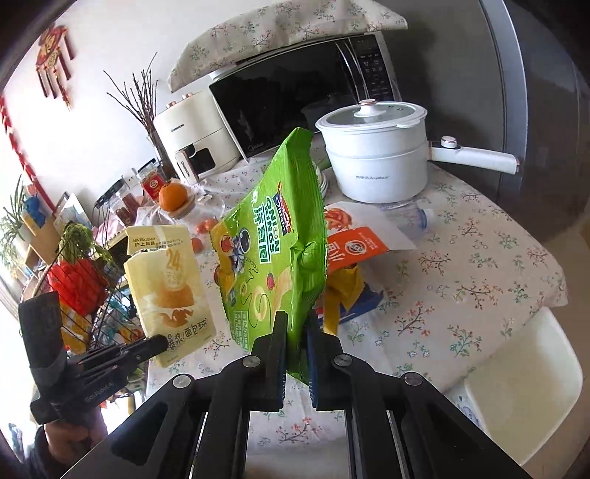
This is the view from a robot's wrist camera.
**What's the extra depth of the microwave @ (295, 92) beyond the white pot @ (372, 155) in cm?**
Close to 10.0 centimetres.

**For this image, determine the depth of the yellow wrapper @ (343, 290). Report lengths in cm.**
25.4 centimetres.

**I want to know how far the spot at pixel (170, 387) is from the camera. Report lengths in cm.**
I'd say 6.3 centimetres.

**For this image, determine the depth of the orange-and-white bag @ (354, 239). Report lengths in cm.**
Approximately 26.2 centimetres.

